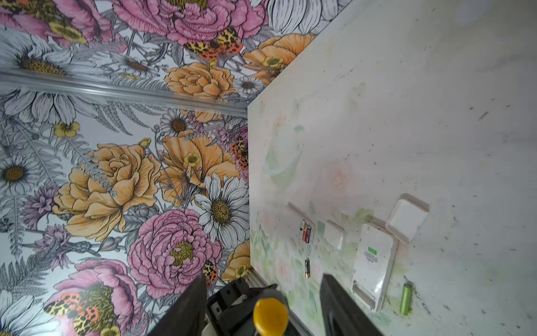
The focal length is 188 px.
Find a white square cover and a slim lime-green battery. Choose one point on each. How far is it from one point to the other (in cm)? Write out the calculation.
White square cover: pixel (407, 217), depth ≈ 28.2 cm
Slim lime-green battery: pixel (405, 299), depth ≈ 28.0 cm
Gap in the image plane ≈ 11.3 cm
Depth gap = 28.2 − 28.0 = 0.2 cm
Total distance = √(gap in the image plane² + depth gap²) = √(11.3² + 0.2²) = 11.3 cm
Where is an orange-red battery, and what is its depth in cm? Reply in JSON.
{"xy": [307, 235], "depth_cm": 49.0}
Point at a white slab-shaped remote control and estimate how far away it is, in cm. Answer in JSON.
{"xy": [373, 261], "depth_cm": 31.5}
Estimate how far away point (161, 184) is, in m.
0.77
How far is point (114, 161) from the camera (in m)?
0.70
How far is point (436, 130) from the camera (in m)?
0.25
